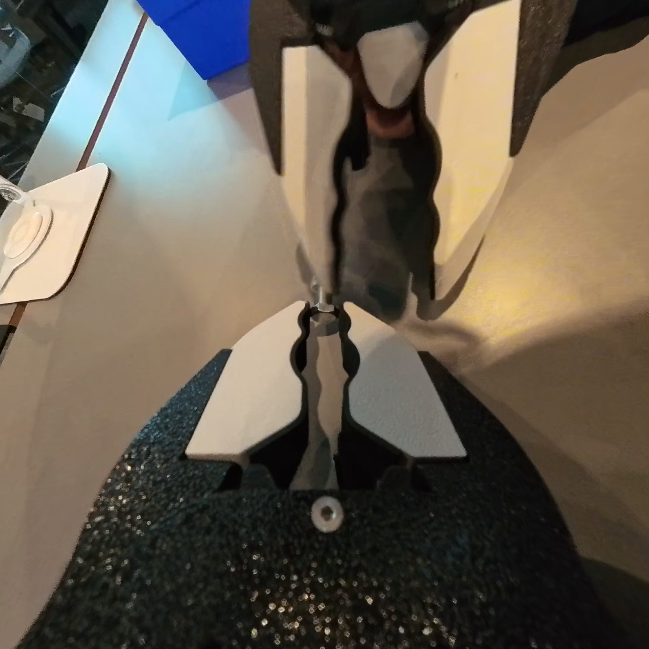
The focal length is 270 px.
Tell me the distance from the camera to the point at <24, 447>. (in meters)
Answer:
0.218 metres or so.
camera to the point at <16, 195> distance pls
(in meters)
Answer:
0.342 metres from the camera.
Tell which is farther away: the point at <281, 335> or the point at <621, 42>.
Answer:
The farther one is the point at <621, 42>.
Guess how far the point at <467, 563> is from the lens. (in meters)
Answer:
0.044 metres, roughly.
